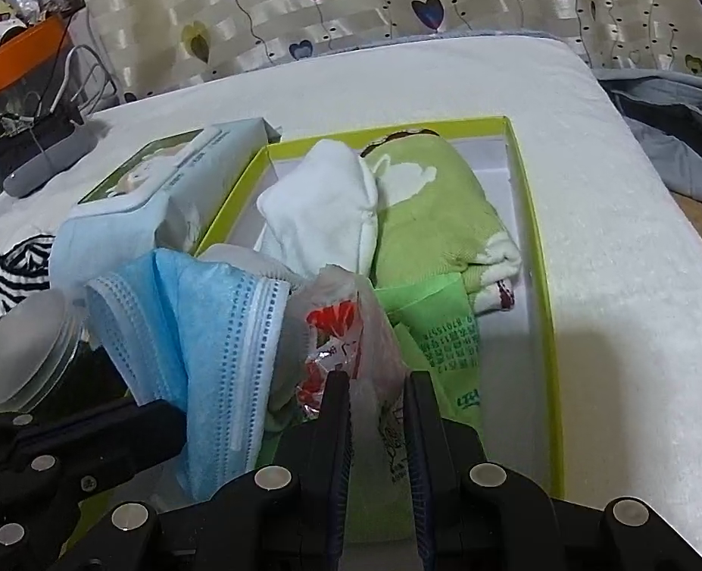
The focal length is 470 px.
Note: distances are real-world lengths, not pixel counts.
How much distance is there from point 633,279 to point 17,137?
2.117 feet

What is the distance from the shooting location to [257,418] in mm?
121

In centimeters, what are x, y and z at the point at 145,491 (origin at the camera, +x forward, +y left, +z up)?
(16.0, 8.2, -8.2)

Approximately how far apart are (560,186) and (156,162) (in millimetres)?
222

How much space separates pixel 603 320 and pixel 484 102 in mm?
218

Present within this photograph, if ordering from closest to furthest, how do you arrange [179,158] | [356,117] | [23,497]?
[23,497] < [179,158] < [356,117]

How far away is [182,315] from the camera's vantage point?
123mm

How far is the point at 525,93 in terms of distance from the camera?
1.058ft

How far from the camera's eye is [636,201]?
0.213 metres

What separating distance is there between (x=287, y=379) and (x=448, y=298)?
6.6cm

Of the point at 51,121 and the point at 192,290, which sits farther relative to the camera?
the point at 51,121

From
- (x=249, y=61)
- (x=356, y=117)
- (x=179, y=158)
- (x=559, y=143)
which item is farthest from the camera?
(x=249, y=61)

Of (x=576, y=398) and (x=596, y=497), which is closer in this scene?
(x=596, y=497)

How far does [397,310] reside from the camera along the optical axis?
158 millimetres

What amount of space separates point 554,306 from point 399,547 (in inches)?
4.51

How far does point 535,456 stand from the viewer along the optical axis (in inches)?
5.50

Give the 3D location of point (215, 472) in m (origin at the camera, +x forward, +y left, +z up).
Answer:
(0.129, 0.041, -0.056)

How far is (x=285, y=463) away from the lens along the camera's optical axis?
0.283 ft

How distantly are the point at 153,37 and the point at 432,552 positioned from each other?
75.9 cm

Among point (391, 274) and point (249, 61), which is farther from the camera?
point (249, 61)

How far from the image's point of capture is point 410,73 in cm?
39.7

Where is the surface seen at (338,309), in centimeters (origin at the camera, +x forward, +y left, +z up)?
(11.8, 0.3, -0.6)

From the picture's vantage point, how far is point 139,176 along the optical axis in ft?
0.728
